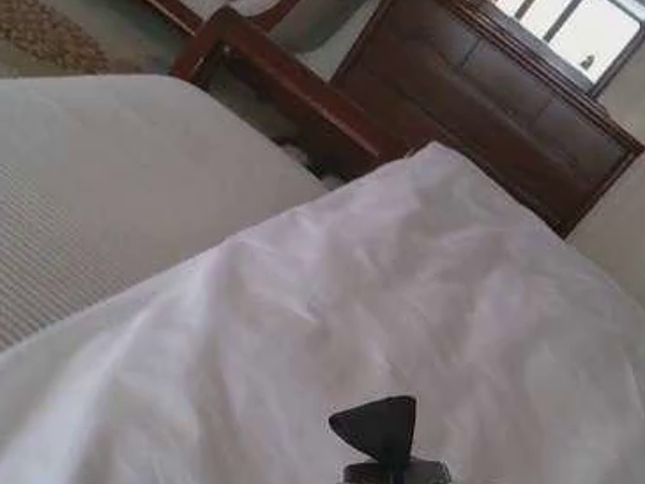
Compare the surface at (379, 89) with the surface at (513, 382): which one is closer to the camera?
The surface at (513, 382).

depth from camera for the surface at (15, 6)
8.3ft.

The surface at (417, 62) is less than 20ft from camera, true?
Yes.

